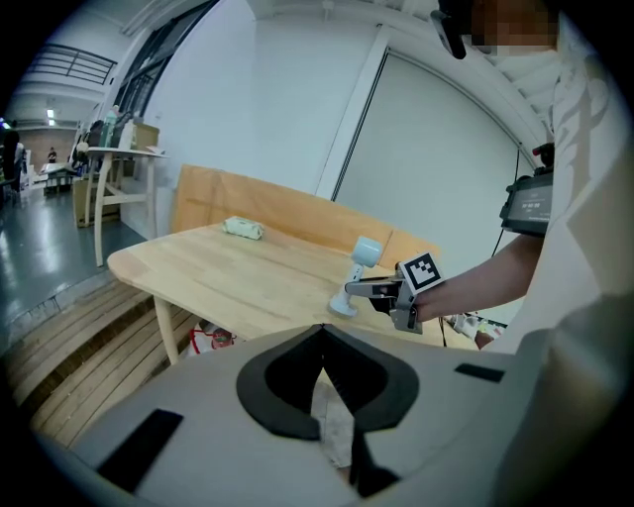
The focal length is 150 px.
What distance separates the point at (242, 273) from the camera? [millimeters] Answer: 380 mm.
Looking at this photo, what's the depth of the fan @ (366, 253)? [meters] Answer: About 0.298 m.
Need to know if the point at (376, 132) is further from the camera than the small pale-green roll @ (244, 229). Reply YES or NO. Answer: YES
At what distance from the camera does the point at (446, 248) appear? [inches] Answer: The depth is 43.6 in.
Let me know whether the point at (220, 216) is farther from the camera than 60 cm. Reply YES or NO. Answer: YES
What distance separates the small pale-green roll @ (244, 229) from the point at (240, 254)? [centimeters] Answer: Around 18.0 cm, point to point.
